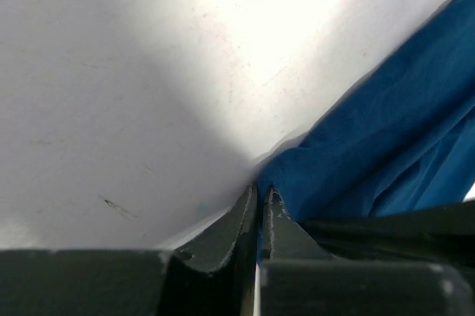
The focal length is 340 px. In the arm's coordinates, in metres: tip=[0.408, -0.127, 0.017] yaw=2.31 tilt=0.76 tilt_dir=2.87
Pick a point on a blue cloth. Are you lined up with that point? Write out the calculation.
Blue cloth: at (410, 141)
Going straight down, the gripper lands at: (253, 186)
Gap right in the picture ≈ 0.122 m
Gap up in the picture ≈ -0.012 m, after correcting for the viewing angle (in raw pixels, the point is above the landing spot)
Picture right, in the arm's axes = (cos(yaw), sin(yaw)) = (cos(2.31), sin(2.31)) = (-0.674, 0.739)
Picture up, in the arm's axes = (-sin(yaw), cos(yaw)) = (-0.739, -0.674)
Move = gap right × picture right + gap up × picture up = 0.122 × (-0.674, 0.739) + (-0.012) × (-0.739, -0.674) = (-0.073, 0.098) m
Goal = tip + move = (0.408, -0.127) + (-0.073, 0.098) = (0.335, -0.029) m
Distance to move = √((-0.073)² + 0.098²) = 0.122 m
Lined up (within 0.02 m)? 0.122 ≥ 0.02, so no
